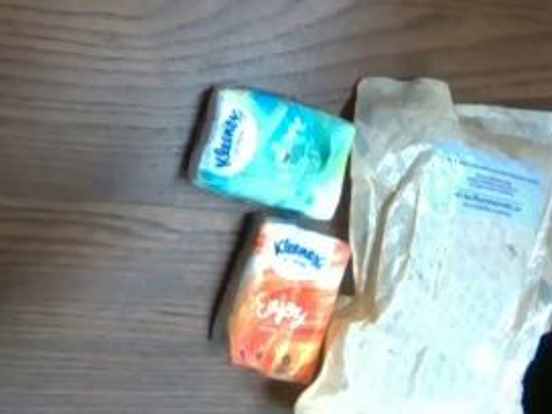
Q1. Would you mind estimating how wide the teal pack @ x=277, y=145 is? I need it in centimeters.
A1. 7.4

